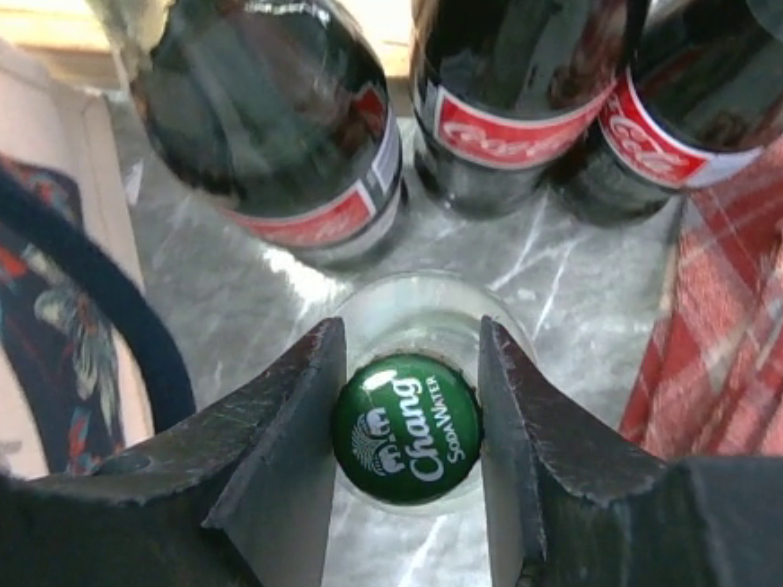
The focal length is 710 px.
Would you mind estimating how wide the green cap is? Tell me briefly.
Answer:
The width of the green cap is 2.6 cm.
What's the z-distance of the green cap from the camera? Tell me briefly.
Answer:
The green cap has a depth from the camera of 12.5 cm.
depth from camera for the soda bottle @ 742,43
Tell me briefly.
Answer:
The depth of the soda bottle @ 742,43 is 17.1 cm.
